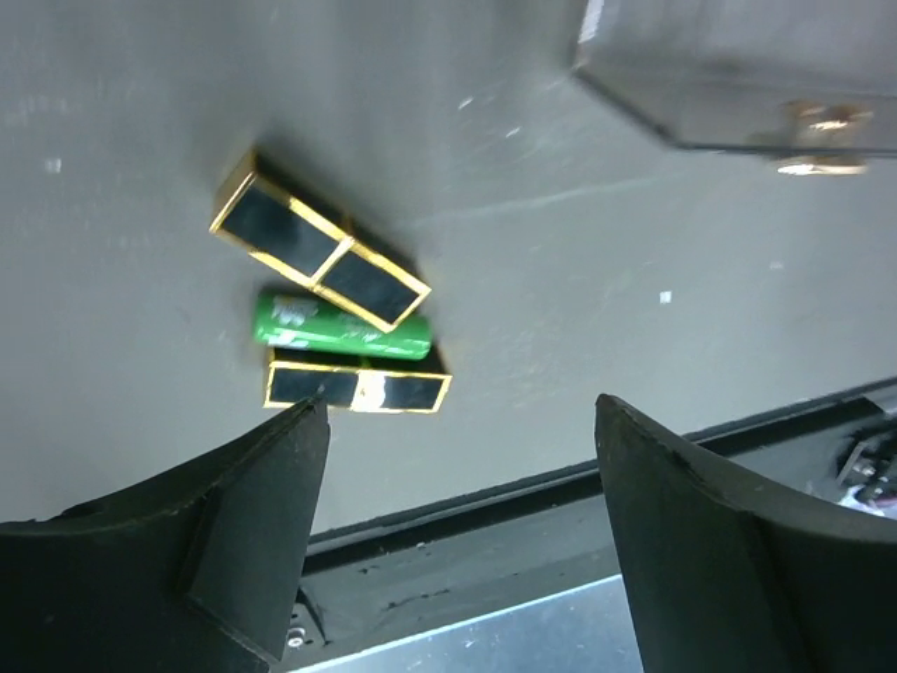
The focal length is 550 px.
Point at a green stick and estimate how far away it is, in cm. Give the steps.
Location: (341, 324)
Opposite edges: (255, 316), (432, 335)
Apparent size = √((432 - 255)² + (335 - 316)²) = 178 px
Actual size ≈ 6.8 cm
Distance from the camera = focal length × actual size / apparent size = 550 × 6.8 / 178 = 21.0 cm
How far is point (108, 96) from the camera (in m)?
0.157
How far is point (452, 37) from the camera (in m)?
0.171
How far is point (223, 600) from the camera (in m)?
0.087
